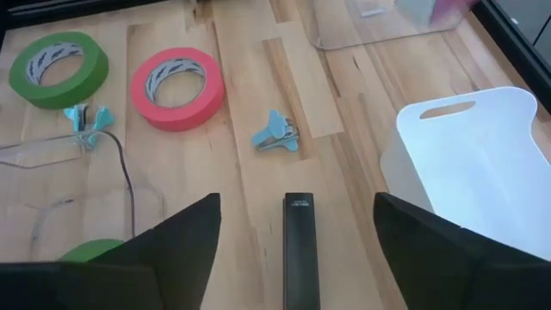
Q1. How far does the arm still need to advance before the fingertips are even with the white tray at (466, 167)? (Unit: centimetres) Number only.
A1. 19.7

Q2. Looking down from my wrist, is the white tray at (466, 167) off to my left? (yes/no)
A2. No.

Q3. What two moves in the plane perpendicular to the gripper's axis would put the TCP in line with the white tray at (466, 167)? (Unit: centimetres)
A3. right 21.0; down 6.7

